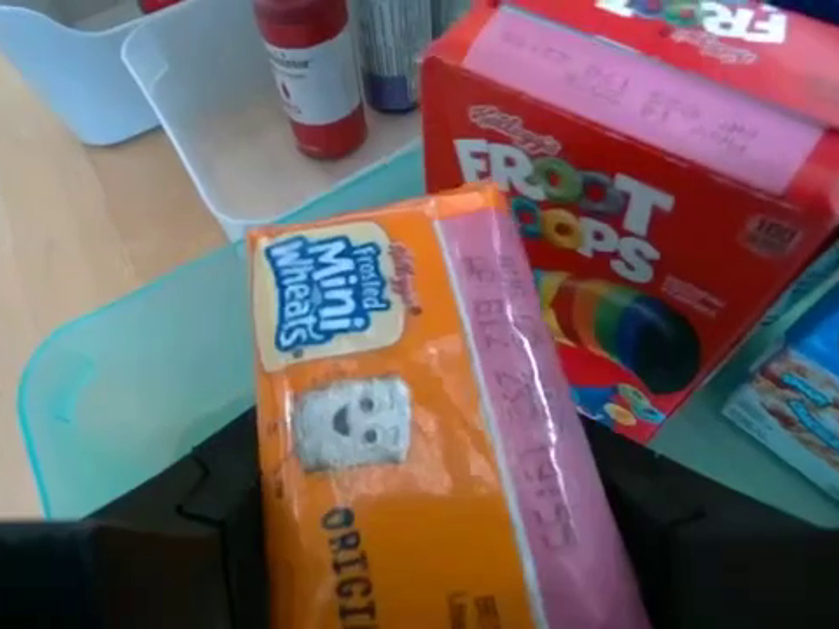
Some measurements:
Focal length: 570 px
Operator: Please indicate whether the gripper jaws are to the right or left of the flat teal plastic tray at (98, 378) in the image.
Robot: right
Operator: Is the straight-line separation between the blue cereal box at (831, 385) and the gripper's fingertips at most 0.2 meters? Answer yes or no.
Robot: yes
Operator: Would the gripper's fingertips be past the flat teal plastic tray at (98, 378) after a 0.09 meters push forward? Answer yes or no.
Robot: yes
